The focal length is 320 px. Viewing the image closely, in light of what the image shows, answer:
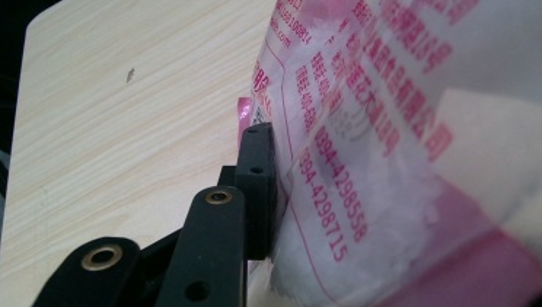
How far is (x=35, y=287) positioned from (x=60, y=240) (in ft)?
0.09

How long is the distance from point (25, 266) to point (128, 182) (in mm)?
75

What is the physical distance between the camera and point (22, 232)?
0.20 m

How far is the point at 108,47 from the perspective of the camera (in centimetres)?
28.6

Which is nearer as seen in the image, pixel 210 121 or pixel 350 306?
pixel 350 306

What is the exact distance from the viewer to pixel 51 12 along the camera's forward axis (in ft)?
1.22

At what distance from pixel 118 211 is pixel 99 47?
0.600ft

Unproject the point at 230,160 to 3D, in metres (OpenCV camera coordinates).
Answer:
(-0.022, 0.004, 0.178)

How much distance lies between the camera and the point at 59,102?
26.4cm

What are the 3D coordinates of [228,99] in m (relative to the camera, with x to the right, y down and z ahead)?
(-0.028, -0.035, 0.203)

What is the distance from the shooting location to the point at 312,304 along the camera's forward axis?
0.07 m

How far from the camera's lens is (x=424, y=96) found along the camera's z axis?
0.159ft

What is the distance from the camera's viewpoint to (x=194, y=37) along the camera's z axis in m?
0.25

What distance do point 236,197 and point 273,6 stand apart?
0.669 feet

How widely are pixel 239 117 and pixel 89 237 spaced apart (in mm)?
110

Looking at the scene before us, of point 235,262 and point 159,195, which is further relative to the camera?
point 159,195

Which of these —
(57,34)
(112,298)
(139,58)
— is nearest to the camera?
(112,298)

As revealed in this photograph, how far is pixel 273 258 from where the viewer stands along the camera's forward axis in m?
0.08

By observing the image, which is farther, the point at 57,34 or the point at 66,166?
the point at 57,34

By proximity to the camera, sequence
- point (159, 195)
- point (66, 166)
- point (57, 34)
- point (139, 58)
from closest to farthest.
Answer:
1. point (159, 195)
2. point (66, 166)
3. point (139, 58)
4. point (57, 34)

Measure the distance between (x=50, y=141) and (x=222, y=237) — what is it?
0.775 ft

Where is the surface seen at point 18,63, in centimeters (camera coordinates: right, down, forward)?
(-88.9, -31.8, 111.4)

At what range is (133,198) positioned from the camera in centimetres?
18.6
